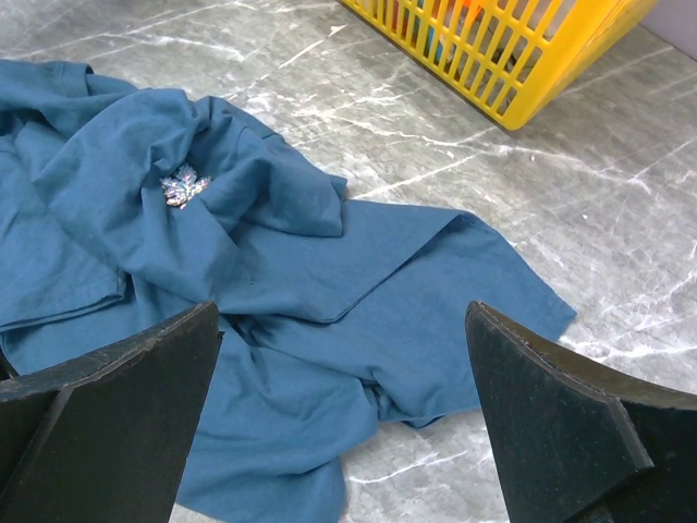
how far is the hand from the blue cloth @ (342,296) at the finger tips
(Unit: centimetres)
21 centimetres.

